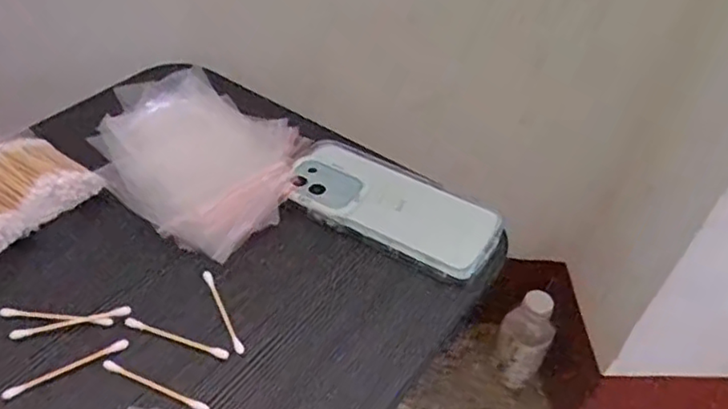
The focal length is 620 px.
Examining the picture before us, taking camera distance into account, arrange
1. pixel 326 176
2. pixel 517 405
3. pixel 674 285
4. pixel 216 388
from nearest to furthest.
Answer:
pixel 216 388 → pixel 326 176 → pixel 674 285 → pixel 517 405

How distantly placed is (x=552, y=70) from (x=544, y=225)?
0.241 metres

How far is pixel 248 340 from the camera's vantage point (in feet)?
1.446

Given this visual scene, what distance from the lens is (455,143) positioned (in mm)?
773

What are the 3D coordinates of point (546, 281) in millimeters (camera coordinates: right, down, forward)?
(250, 105, 847)

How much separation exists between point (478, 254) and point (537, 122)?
31.0 centimetres

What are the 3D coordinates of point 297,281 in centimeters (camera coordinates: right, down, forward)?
(-4.9, 5.6, 45.3)

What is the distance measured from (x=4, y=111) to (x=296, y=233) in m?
0.498

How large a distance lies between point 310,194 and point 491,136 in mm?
346

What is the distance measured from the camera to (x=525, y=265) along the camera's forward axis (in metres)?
0.862

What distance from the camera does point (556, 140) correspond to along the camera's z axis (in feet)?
2.314

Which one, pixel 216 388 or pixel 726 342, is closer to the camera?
pixel 216 388

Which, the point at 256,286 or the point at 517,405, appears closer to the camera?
the point at 256,286

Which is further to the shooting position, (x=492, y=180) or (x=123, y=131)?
(x=492, y=180)

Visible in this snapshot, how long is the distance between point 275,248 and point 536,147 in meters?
0.393

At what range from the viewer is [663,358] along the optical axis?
732mm

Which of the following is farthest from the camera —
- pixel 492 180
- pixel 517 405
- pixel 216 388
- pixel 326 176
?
pixel 517 405

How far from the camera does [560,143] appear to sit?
70.7 centimetres

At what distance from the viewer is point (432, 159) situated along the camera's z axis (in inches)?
31.85

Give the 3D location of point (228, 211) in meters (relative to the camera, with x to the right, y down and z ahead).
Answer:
(-0.097, 0.005, 0.441)

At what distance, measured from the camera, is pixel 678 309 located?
687 millimetres

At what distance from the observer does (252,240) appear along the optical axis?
0.464m

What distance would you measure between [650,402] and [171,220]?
28.95 inches
